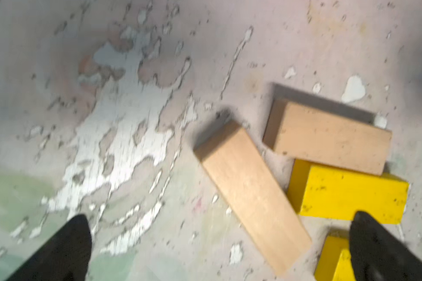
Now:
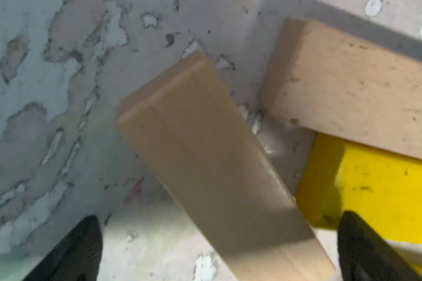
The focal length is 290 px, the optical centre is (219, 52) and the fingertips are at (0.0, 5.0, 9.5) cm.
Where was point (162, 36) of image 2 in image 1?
[214, 113]
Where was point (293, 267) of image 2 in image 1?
[290, 242]
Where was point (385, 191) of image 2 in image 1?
[333, 188]
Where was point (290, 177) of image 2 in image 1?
[282, 187]
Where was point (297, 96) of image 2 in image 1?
[285, 140]
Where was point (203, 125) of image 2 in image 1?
[241, 159]
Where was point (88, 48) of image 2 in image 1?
[178, 123]
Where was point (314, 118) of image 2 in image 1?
[294, 151]
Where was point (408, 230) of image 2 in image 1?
[348, 211]
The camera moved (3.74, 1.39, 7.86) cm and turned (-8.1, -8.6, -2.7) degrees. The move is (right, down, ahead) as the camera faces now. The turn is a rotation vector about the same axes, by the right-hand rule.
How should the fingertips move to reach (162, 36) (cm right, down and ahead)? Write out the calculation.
Match in image 1: (214, 113)
Lens distortion: small
Corrected for the turn = (214, 113) rotated by (8.1, 8.6, 2.7) degrees = (256, 72)
Shift in x = 256 - 162 = 94 px
Pixels from centre = 256 - 219 = 37 px
Depth = (focal length * move right - pixels from centre * move ahead) / shift = (290 * 3.74 - 37 * 7.86) / 94 = (1084.6 - 290.82) / 94 = 793.78 / 94 = 8.4 cm
Right of the camera = (x - centre x) * depth / focal length = (162 - 219) * 8.4 / 290 = -1.7 cm
Down from the camera = (y - centre y) * depth / focal length = (36 - 52) * 8.4 / 290 = -0.5 cm
From the fingertips = (right, down, depth) - fingertips = (-1.7, -0.5, 8.4) - (0.0, 5.0, 9.5) = (-1.7, -5.5, -1.1) cm
If I closed now, would that point be between the fingertips? no
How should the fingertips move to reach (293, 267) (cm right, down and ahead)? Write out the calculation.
Match in image 1: (290, 242)
Lens distortion: small, but non-square pixels can throw off triangulation
Depth by eye ≈ 9.3 cm
Right of the camera ≈ 2.4 cm
Down from the camera ≈ 6.5 cm
From the fingertips = (right, down, depth) - fingertips = (2.4, 6.5, 9.3) - (0.0, 5.0, 9.5) = (2.4, 1.5, -0.2) cm
If I closed now, would that point be between the fingertips? maybe
